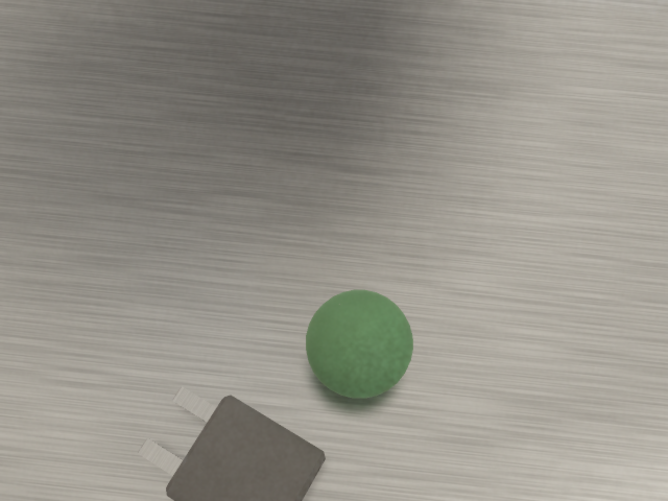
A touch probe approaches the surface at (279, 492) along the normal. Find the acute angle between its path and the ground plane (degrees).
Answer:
90°
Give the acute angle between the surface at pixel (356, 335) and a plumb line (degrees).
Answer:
81°
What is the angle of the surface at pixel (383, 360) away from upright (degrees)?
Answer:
51°
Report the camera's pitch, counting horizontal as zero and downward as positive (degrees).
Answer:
69°
